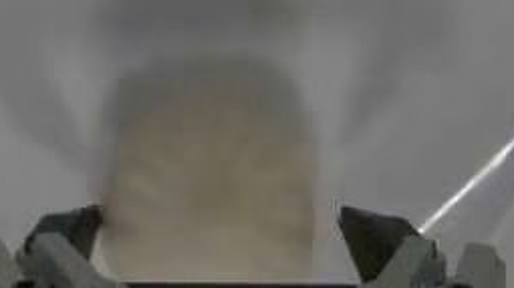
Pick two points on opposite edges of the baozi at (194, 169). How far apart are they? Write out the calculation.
True size ≈ 8.0 cm
Opposite edges: (111, 169), (315, 169)
Size in pixels = 315 − 111 = 204 px
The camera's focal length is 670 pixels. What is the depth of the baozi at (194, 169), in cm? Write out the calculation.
Distance from the camera = focal length × true size / size in pixels = 670 × 8.0 / 204 = 26.3 cm
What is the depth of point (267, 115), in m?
0.26
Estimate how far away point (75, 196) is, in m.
0.26
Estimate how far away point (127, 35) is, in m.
0.26
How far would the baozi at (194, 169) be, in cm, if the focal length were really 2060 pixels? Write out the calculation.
Distance from the camera = focal length × true size / size in pixels = 2060 × 8.0 / 204 = 80.8 cm
